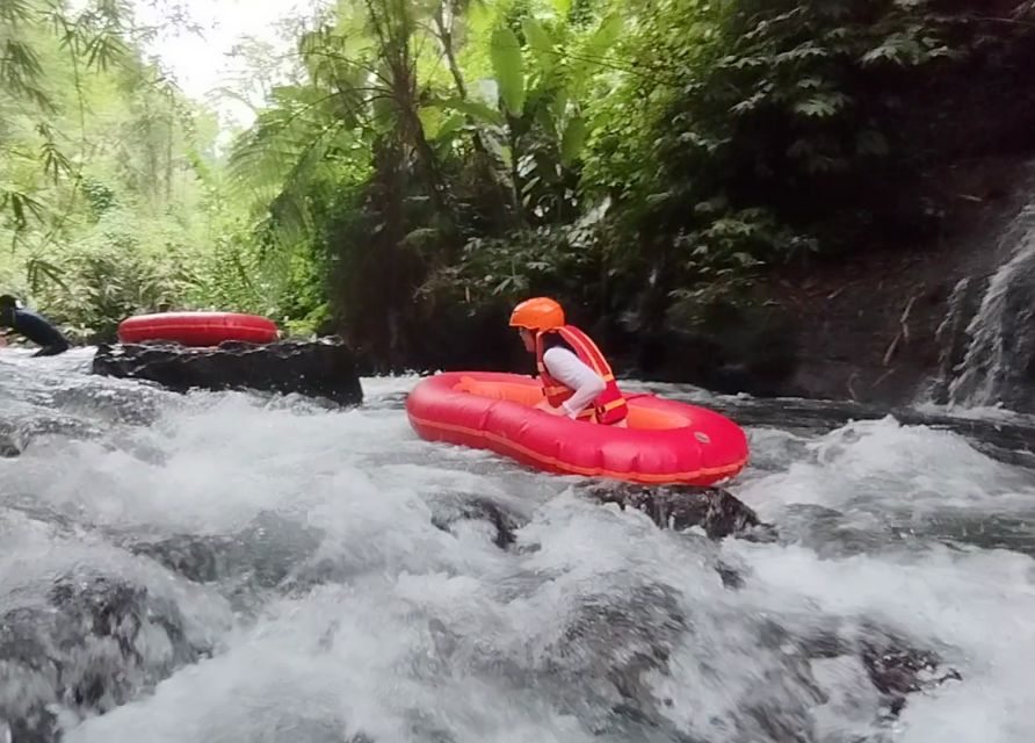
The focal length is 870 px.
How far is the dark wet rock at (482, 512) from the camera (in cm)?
309.8
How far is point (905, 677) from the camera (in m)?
2.209
